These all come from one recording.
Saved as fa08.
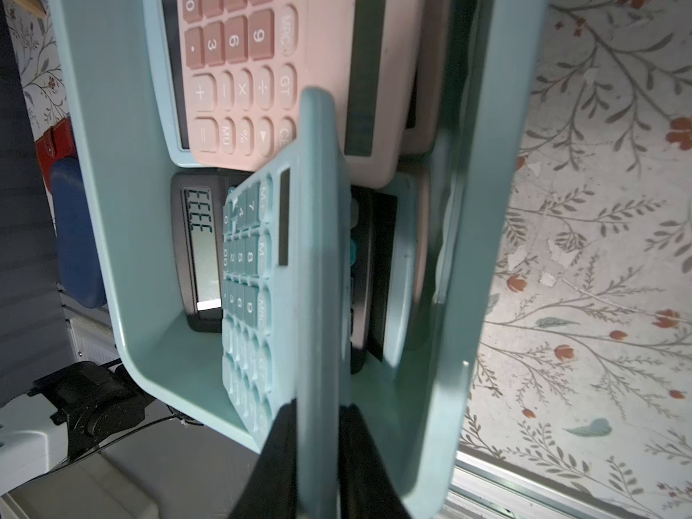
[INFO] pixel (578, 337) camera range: 22.3 cm
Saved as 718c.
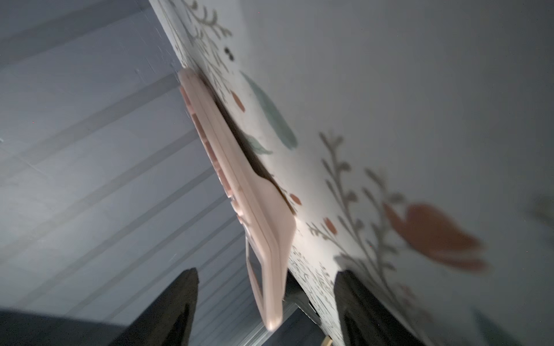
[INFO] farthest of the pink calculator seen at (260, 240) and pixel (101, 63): Pixel (101, 63)
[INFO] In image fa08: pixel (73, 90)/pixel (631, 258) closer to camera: Pixel (73, 90)
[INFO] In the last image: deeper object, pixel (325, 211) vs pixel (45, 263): Pixel (45, 263)
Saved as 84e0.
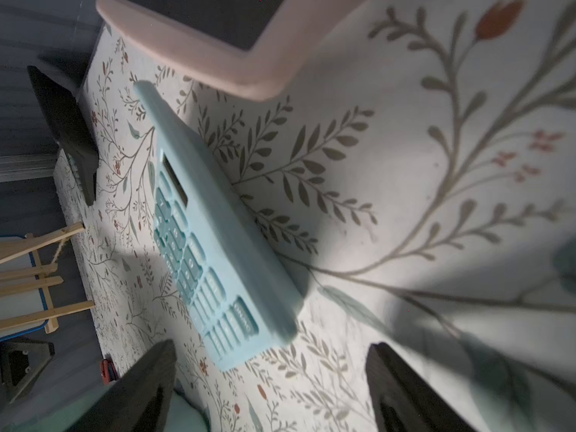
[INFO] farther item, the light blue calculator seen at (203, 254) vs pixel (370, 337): The light blue calculator seen at (203, 254)
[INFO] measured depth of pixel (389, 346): 9.5 cm
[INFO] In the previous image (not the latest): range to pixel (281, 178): 9.9 cm
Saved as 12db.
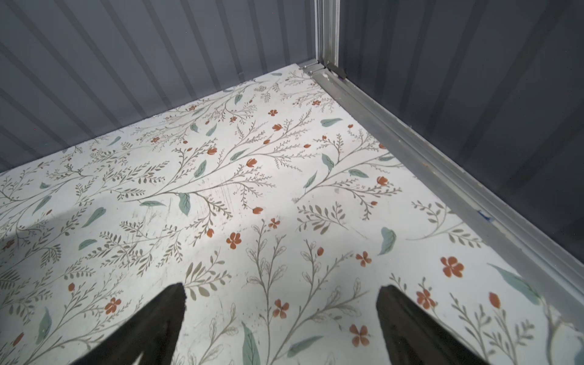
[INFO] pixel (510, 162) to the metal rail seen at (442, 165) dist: 5.7 cm
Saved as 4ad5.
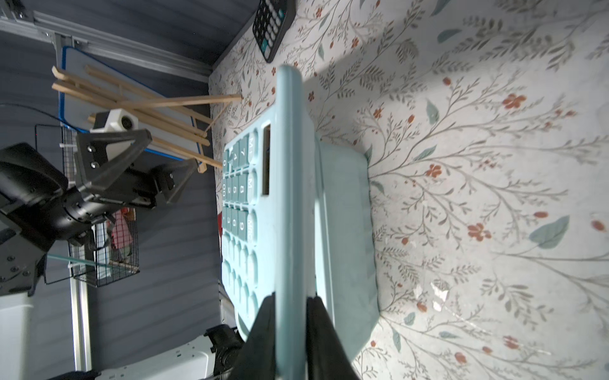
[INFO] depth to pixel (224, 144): 70.5 cm
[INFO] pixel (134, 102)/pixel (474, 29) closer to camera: Pixel (474, 29)
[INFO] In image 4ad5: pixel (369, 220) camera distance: 31.3 cm
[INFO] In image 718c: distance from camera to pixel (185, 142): 20.6 cm
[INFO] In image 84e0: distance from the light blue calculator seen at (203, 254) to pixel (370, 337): 8.6 cm
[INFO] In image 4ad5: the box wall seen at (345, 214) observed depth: 25.4 cm
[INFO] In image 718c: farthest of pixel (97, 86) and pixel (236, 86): Pixel (97, 86)
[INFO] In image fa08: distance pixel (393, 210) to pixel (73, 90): 18.3 cm
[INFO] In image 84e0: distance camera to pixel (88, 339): 67.7 cm
